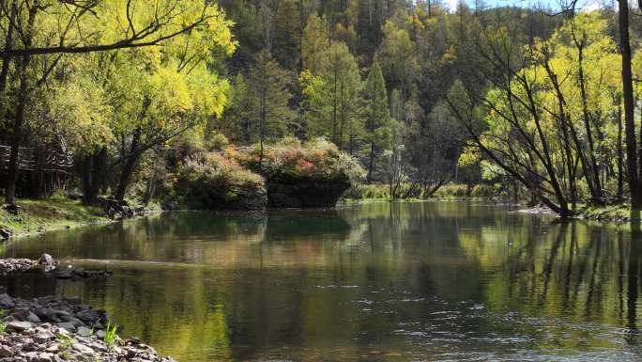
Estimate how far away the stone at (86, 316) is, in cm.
1000.8
